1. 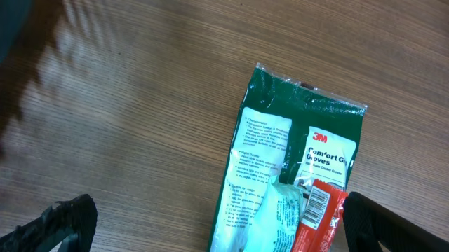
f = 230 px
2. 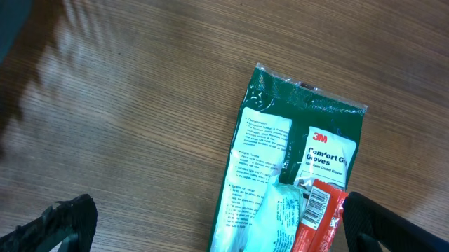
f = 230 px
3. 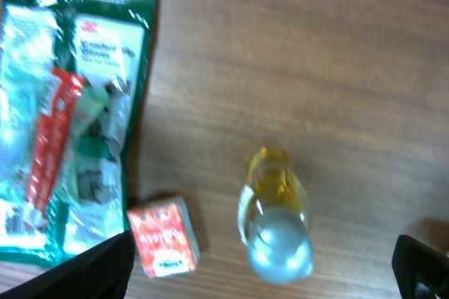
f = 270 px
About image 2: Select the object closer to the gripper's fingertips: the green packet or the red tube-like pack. The red tube-like pack.
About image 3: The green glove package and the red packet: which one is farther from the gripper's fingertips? The green glove package.
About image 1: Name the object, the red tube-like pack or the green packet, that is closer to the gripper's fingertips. The red tube-like pack.
